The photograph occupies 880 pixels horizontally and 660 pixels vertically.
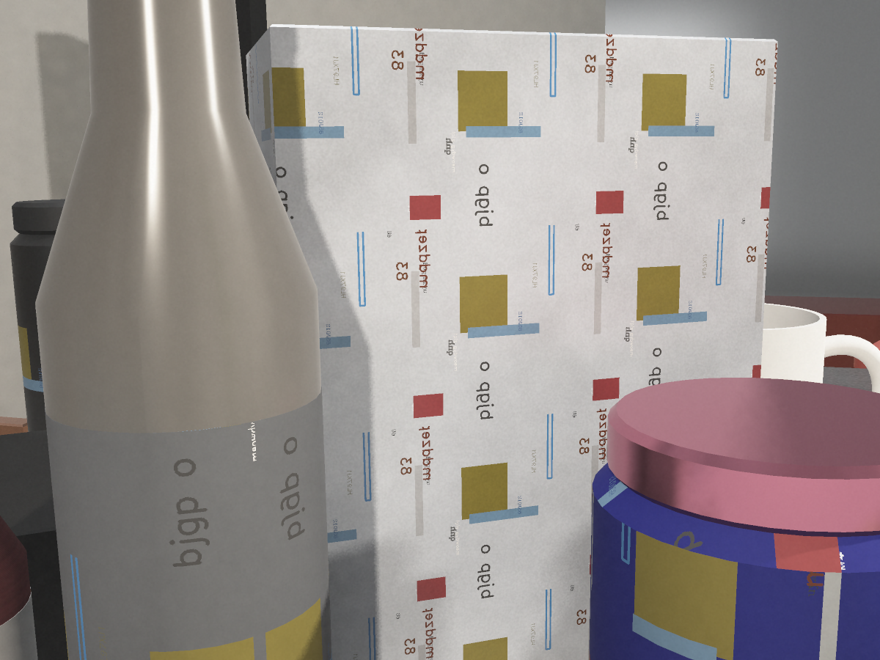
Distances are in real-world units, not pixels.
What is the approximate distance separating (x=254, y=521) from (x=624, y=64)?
0.168m

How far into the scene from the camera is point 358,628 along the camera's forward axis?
272mm

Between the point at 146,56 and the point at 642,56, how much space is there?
149 mm

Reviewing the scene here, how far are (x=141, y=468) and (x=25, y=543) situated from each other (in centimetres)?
13.7

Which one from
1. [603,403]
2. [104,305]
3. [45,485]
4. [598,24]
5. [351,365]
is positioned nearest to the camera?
[104,305]

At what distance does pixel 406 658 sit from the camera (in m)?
0.279

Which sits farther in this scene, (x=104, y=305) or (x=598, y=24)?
(x=598, y=24)

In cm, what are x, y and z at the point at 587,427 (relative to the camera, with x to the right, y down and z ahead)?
(4.6, 3.0, 28.4)

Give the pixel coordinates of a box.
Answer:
(504, 297)

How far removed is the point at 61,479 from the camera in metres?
0.189

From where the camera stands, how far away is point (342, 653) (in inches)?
10.71

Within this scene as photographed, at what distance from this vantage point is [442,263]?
261 mm

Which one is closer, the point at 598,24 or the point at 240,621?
the point at 240,621

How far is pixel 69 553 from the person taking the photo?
0.192m

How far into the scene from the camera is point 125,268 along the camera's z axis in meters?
0.176

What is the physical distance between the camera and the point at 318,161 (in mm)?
246

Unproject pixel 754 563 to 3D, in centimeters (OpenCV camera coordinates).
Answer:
(6.3, 4.7, 18.4)

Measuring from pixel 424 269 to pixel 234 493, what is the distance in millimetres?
98
